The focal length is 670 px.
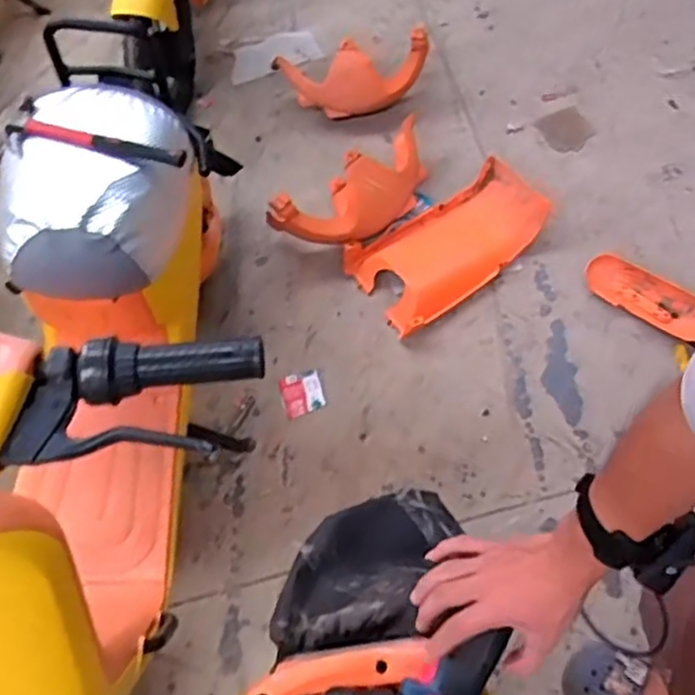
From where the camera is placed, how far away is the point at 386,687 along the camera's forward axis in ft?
2.23

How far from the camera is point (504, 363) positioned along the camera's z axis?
1466mm

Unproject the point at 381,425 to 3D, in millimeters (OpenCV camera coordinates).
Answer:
(79, 161, 1455)

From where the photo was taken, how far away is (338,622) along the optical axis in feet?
2.52

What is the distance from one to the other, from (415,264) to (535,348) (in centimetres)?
34.5

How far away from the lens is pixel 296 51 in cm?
208.4

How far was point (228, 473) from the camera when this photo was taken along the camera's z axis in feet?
4.90

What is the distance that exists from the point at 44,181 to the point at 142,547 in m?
0.61

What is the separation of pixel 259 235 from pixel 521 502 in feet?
3.01

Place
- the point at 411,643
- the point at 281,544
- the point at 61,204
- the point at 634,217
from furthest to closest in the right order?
the point at 634,217 > the point at 281,544 > the point at 61,204 > the point at 411,643

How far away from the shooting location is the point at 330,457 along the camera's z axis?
1461mm

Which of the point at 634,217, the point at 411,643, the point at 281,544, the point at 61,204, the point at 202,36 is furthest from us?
the point at 202,36

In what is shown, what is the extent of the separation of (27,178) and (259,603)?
85.7 cm

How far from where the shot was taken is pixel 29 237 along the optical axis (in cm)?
99.3

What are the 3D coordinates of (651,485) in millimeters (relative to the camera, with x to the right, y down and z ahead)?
(221, 100, 476)

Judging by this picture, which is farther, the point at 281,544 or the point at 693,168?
the point at 693,168

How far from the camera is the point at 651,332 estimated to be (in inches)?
56.44

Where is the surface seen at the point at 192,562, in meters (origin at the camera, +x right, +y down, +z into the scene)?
(-0.292, 0.409, 1.435)

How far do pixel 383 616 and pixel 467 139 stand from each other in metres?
1.44

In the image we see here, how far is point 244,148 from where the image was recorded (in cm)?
195.3

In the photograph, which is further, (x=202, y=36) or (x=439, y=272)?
(x=202, y=36)

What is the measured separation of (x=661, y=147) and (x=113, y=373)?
1.63 m

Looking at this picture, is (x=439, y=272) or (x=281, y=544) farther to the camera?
(x=439, y=272)
